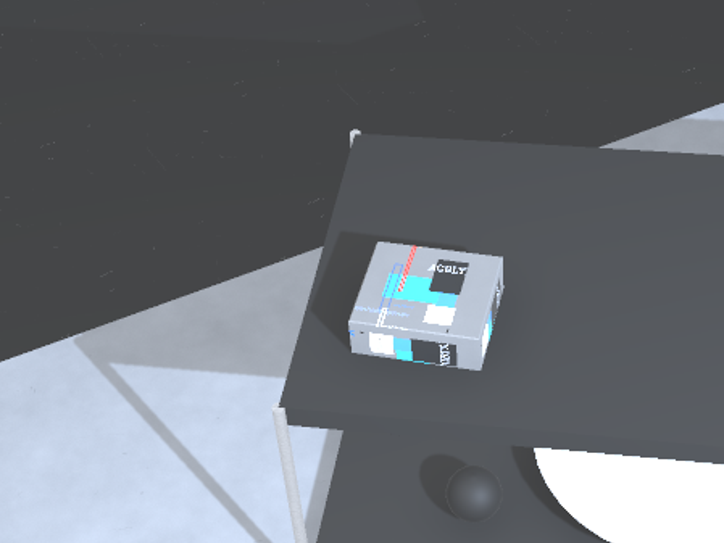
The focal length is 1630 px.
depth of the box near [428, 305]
101.5 cm.

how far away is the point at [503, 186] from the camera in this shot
113.2 cm.

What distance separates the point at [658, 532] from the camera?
112.6 cm.

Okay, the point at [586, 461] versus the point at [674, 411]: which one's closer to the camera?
The point at [674, 411].

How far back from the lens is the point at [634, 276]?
106.1 cm.

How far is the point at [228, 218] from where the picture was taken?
266.1 cm.

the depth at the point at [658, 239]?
108.3 cm.

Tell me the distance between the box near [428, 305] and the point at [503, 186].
15.3 cm.

